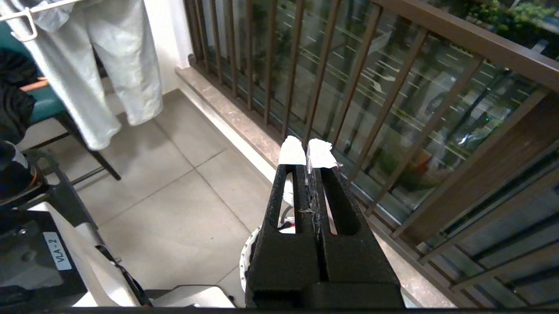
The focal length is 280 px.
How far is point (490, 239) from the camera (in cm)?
80.6
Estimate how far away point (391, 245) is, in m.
1.119
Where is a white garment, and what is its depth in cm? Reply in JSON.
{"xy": [107, 24], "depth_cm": 91.1}
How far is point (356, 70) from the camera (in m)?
0.828
